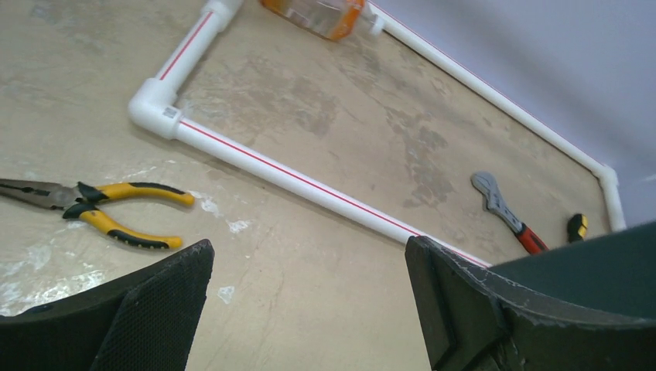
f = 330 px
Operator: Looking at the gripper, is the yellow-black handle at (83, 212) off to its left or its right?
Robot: Left, judging by the image.
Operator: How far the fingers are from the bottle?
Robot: My estimate: 432 millimeters.
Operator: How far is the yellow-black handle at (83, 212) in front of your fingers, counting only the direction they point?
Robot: Still 94 millimeters.
